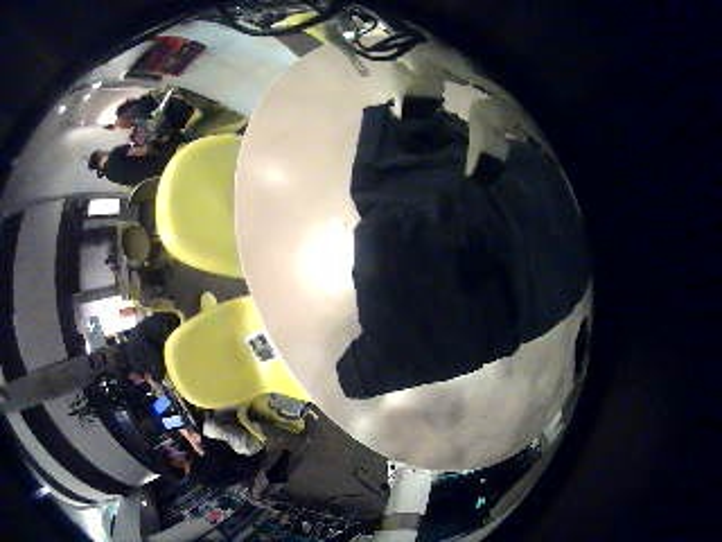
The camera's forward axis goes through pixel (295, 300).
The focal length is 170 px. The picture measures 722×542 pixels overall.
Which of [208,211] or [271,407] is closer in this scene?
[208,211]

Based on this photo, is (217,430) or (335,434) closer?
(217,430)

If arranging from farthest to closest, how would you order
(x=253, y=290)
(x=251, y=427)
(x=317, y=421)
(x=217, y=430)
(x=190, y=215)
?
(x=317, y=421), (x=251, y=427), (x=217, y=430), (x=190, y=215), (x=253, y=290)

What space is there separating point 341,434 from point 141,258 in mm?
2832

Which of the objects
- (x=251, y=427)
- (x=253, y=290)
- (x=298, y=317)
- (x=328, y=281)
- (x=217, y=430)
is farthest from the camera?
(x=251, y=427)

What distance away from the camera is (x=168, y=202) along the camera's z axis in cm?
31.6

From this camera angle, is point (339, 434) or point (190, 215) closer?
point (190, 215)

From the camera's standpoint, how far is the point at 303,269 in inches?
8.81

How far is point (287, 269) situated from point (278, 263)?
0.019 metres

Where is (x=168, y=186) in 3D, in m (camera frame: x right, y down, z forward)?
(-0.313, -0.285, 0.304)

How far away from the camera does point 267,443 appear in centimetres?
97.1

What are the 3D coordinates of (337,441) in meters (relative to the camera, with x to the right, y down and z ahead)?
(0.389, 1.261, 1.203)

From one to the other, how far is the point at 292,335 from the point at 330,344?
0.204 feet

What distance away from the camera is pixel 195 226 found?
1.184 ft

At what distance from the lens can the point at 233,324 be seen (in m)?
0.739

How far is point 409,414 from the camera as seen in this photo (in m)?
0.173

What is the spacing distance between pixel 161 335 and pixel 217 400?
0.965 m

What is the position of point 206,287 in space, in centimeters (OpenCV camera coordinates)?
(-104.5, -15.2, 188.3)

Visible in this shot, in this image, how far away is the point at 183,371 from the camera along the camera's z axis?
1.894 feet

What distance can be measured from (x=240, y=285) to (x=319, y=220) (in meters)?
1.453

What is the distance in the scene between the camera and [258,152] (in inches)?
8.76

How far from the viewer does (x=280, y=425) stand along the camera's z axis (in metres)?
1.372

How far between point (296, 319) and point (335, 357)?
77mm
